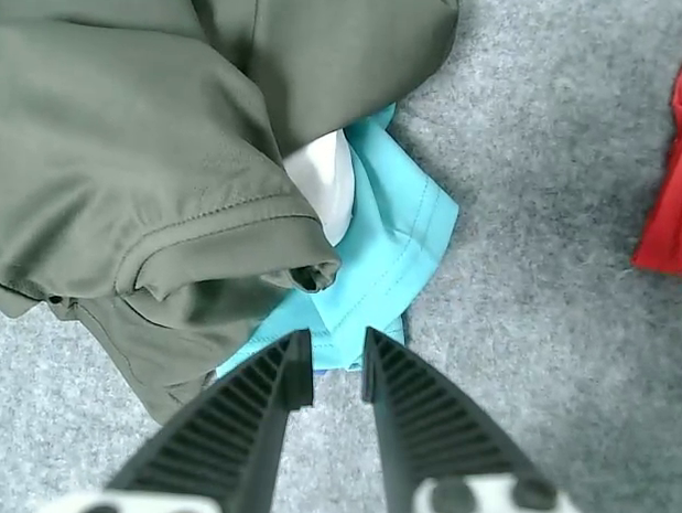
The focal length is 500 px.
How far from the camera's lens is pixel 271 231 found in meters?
0.165

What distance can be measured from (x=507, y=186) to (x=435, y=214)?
0.046 metres

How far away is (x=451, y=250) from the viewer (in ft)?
0.804

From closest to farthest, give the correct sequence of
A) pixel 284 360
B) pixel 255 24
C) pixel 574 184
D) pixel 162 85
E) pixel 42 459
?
pixel 284 360
pixel 162 85
pixel 255 24
pixel 574 184
pixel 42 459

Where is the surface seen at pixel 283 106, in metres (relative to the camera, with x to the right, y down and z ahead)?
(-0.021, -0.055, 0.184)

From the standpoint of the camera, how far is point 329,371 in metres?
0.254

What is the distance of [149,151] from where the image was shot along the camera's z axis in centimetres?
16.1

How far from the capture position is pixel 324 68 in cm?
18.4

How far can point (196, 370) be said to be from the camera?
0.787ft

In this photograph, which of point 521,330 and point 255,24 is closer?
point 255,24

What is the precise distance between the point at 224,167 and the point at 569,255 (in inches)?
6.53

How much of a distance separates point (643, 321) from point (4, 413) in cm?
34.6

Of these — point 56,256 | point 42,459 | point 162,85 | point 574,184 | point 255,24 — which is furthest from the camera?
point 42,459

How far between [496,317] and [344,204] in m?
0.095

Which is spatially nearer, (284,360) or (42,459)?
(284,360)

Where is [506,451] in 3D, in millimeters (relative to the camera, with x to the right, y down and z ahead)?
(28, 33, 85)

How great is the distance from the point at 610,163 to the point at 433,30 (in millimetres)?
106

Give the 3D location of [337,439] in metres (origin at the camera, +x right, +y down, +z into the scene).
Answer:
(-0.002, 0.093, 0.252)

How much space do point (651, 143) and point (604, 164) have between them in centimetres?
2.2

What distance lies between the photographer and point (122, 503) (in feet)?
0.239

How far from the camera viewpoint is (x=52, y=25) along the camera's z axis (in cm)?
16.6

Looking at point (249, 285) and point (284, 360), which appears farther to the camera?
point (249, 285)

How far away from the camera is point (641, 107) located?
0.231 meters
